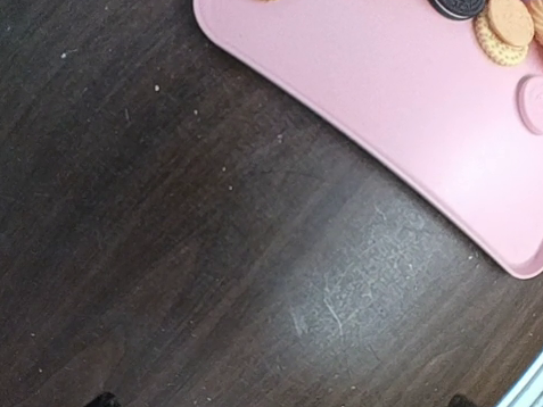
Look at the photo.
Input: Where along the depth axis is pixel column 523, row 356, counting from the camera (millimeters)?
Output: 254 millimeters or so.
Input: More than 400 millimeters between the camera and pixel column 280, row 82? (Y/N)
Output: N
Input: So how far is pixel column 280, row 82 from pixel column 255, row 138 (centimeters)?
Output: Just about 3.4 centimeters.
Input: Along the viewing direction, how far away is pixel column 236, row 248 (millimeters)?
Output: 217 millimeters.
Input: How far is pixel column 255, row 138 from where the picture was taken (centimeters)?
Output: Maybe 21.4 centimeters.
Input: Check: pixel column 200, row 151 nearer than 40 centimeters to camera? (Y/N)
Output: Y
